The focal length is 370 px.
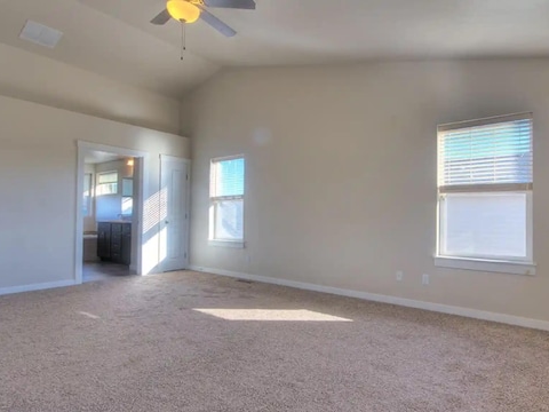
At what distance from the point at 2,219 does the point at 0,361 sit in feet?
9.07

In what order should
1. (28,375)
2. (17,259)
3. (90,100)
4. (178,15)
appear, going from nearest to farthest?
(28,375), (178,15), (17,259), (90,100)

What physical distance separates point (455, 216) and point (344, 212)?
135cm

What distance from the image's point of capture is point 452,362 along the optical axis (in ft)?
8.90

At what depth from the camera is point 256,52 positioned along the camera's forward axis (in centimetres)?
503

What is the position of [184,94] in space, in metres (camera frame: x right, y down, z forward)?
(-1.68, -2.09, 7.01)

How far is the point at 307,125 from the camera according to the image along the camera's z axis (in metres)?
5.27

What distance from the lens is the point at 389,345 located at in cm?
305

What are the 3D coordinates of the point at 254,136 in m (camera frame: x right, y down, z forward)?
(-0.31, -1.10, 5.93)

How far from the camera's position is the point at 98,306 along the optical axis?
424cm

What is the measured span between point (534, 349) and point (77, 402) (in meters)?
3.34

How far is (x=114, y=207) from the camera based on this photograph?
847cm

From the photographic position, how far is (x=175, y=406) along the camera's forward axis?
209cm

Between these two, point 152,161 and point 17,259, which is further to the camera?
point 152,161

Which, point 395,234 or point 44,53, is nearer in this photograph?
point 395,234

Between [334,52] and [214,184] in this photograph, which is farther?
[214,184]

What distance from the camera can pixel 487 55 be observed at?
369 cm

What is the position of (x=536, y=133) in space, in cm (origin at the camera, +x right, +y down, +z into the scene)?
(254, -70, 351)

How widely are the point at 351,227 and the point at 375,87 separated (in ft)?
5.85

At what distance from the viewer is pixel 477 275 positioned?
3.83 m

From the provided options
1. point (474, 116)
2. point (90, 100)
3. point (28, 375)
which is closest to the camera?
point (28, 375)

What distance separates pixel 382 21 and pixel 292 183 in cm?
258

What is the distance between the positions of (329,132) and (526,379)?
11.5 ft
